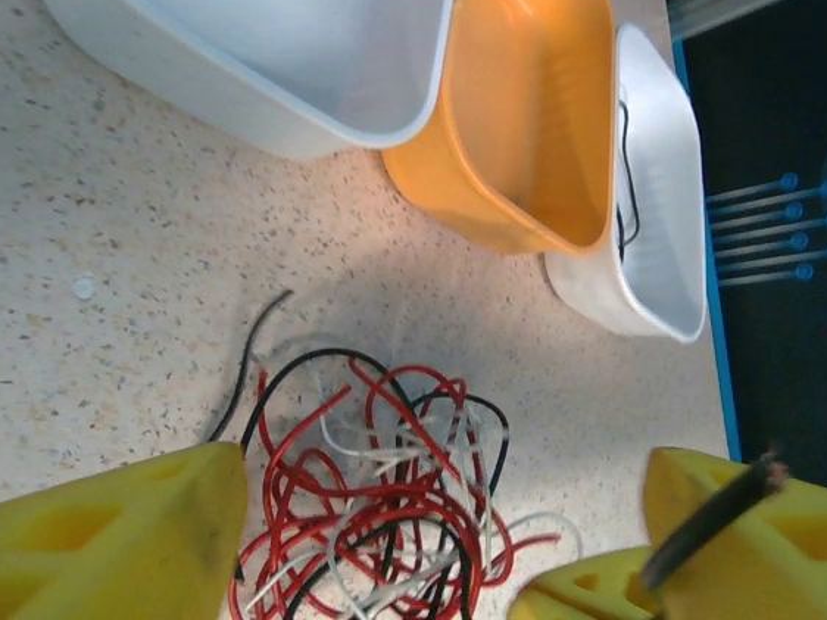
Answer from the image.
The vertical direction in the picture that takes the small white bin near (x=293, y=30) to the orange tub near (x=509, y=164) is down.
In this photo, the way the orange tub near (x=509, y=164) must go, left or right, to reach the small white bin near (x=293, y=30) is left.
